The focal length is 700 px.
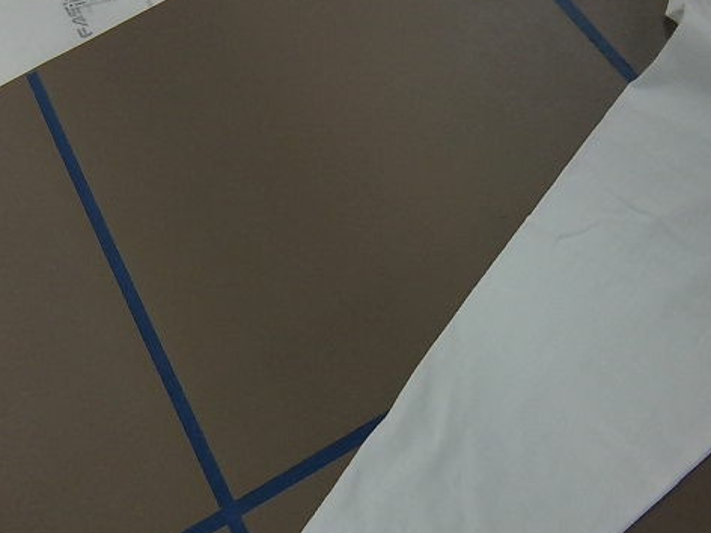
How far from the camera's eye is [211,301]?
1.628ft

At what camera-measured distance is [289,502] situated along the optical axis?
0.448m

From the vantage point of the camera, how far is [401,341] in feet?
1.558

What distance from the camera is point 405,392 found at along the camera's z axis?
0.463 metres

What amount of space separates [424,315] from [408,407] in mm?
63

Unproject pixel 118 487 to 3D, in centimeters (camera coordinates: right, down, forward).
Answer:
(-15.5, 14.5, 45.9)

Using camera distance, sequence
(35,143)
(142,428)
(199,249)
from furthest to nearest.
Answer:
(35,143)
(199,249)
(142,428)

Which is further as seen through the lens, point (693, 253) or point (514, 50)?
point (514, 50)

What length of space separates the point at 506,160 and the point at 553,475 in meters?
0.219

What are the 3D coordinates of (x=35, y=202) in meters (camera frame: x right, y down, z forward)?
(-0.249, -0.050, 0.537)

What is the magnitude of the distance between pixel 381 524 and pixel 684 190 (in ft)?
1.000

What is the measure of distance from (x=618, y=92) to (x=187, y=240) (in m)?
0.338

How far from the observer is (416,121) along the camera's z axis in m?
0.530

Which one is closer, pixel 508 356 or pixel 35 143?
pixel 508 356

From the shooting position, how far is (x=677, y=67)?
1.713 ft

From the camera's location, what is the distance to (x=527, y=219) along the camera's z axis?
49.5 cm

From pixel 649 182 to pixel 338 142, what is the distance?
0.738 ft

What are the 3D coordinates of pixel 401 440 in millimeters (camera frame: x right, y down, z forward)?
(29, 111, 454)

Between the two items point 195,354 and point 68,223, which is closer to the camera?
point 195,354

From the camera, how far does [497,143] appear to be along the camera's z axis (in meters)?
0.517

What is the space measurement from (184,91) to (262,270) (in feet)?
0.564

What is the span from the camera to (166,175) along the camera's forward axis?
0.535 m

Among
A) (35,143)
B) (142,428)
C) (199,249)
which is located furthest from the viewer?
(35,143)
